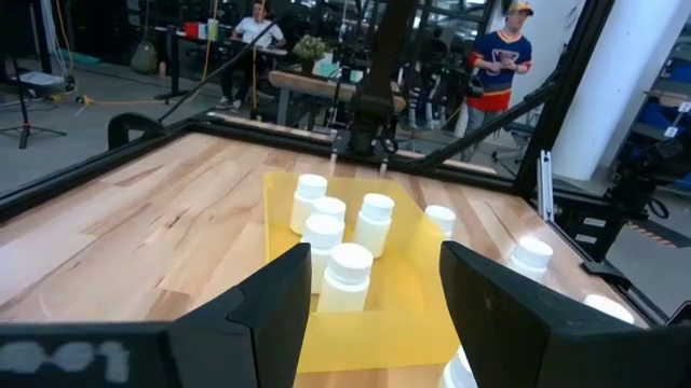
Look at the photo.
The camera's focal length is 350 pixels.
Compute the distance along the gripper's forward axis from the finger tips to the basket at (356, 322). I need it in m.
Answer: 0.103
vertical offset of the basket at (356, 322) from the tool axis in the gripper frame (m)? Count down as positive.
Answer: 0.110
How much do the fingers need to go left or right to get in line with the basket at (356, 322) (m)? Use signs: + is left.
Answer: 0.004
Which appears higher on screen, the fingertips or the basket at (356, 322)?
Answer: the fingertips
